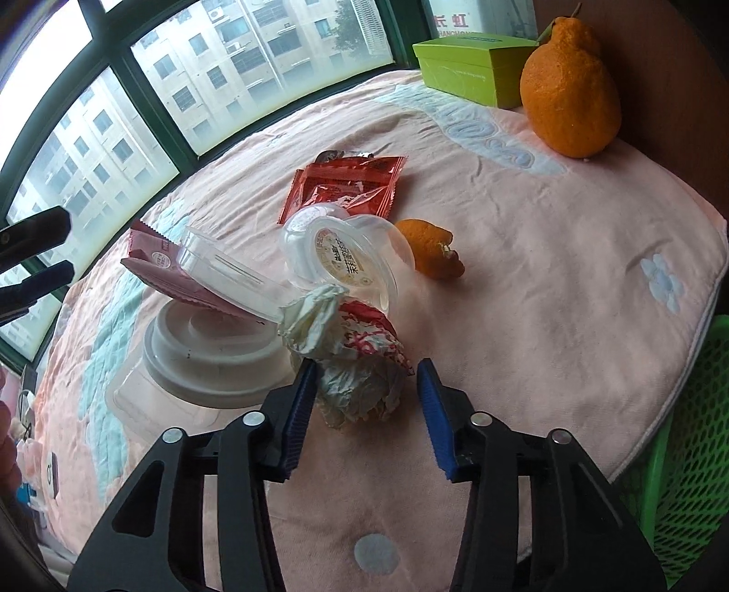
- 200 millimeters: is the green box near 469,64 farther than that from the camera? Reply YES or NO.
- YES
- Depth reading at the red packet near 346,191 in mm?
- 225 millimeters
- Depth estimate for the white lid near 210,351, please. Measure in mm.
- 111 millimeters
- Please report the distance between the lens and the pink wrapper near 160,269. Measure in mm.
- 109 millimeters
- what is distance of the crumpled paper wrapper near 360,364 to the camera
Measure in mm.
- 106 millimeters
